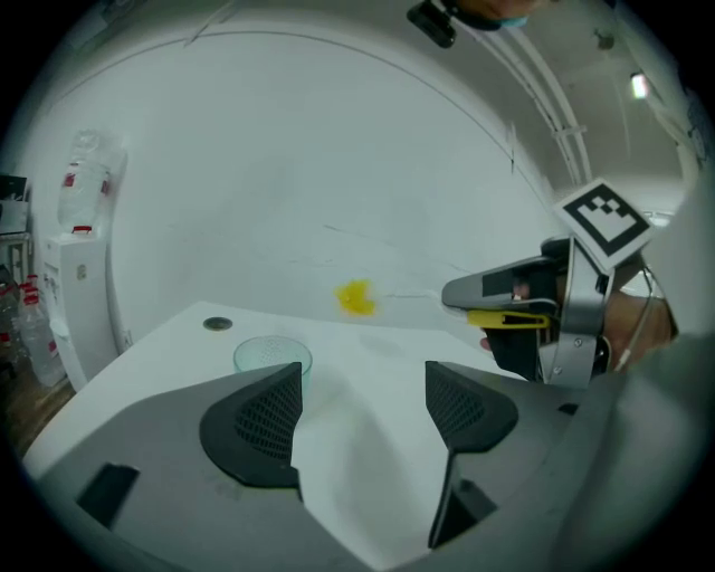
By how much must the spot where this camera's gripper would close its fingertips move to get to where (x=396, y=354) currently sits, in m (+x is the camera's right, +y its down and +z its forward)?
(0.080, 0.127, 0.290)

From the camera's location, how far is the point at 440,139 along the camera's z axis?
2.303ft

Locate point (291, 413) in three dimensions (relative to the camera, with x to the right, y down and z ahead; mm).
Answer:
(-37, 69, 72)

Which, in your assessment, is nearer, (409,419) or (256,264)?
(409,419)

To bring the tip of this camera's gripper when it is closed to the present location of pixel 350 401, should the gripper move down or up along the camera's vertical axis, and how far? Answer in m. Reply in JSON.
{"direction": "down", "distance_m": 0.127}

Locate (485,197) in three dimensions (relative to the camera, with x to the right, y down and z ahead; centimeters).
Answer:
(79.8, -55.4, 87.0)

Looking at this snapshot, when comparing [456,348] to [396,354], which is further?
[456,348]

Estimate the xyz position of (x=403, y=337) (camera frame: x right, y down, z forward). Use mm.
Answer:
(135, 174, 509)

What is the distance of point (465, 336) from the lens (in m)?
1.021

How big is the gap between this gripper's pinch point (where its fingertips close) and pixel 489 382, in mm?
75

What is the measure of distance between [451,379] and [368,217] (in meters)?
0.693

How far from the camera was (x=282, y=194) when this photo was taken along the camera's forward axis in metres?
0.559

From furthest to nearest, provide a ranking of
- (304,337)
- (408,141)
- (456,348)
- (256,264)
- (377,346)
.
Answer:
(408,141), (256,264), (456,348), (377,346), (304,337)

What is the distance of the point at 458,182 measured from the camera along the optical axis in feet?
2.578

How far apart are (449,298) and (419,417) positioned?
0.198 metres

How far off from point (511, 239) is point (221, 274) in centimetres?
179.7

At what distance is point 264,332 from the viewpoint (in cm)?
34.1

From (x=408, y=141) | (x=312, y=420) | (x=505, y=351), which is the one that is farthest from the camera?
(x=408, y=141)

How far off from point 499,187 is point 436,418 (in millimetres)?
1479

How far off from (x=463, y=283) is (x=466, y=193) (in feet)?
3.237

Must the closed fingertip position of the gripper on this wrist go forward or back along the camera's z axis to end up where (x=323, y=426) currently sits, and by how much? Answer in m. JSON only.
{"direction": "forward", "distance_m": 0.062}

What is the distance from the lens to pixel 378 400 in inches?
9.35

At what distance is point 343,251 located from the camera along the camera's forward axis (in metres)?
0.675

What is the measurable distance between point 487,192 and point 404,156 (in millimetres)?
653

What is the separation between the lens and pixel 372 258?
71.8cm

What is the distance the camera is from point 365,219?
676 mm

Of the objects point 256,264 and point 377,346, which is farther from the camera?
point 256,264
